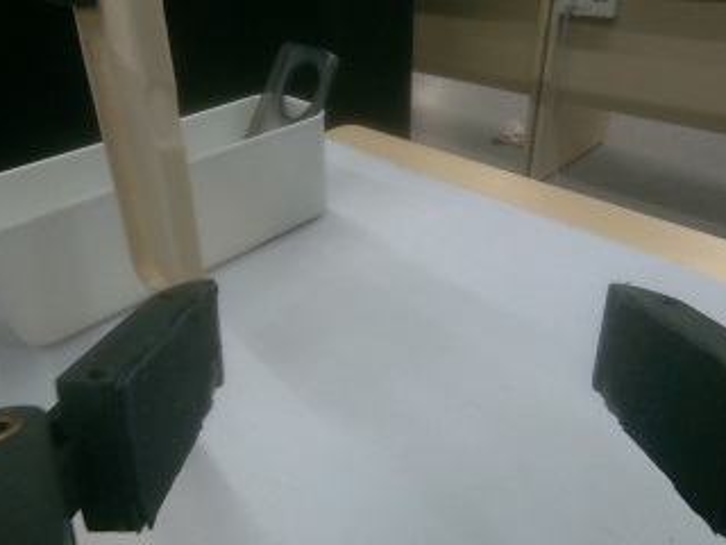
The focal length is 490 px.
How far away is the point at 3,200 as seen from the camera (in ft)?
1.166

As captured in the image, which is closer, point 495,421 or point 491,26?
point 495,421

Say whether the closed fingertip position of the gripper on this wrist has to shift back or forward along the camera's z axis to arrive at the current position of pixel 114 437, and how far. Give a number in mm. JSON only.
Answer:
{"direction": "back", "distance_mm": 49}

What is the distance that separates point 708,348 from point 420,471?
199 mm

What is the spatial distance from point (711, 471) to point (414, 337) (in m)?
0.255

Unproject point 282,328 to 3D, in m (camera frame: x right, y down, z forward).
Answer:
(-0.055, 0.038, 0.340)

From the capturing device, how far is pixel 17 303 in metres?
0.310

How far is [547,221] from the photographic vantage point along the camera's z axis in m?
0.428

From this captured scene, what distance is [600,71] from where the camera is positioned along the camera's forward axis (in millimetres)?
1566

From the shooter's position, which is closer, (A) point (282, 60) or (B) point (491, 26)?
(A) point (282, 60)

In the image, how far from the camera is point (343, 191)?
0.494 meters

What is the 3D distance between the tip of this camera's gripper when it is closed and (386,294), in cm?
25.1

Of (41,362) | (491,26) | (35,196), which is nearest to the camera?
(41,362)

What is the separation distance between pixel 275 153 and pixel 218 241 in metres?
0.083

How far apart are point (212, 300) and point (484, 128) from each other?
2.560m

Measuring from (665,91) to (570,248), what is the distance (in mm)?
1387

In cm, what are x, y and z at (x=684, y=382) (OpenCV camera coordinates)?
(5.0, 1.7, 7.6)

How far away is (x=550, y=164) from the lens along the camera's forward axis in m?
1.984

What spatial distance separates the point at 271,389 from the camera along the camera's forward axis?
29.7 centimetres

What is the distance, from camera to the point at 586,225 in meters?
0.456

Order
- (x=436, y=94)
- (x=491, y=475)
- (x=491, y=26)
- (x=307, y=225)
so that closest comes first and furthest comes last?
(x=491, y=475) → (x=307, y=225) → (x=491, y=26) → (x=436, y=94)

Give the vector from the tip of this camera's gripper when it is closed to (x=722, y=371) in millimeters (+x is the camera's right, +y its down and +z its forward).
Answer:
(42, 7, -44)

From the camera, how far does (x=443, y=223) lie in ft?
1.433

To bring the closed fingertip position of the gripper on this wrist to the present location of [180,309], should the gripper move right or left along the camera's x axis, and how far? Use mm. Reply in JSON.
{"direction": "left", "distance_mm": 40}

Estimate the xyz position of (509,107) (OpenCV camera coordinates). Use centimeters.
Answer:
(79.0, -88.9, 265.8)

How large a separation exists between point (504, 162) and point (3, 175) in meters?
2.017
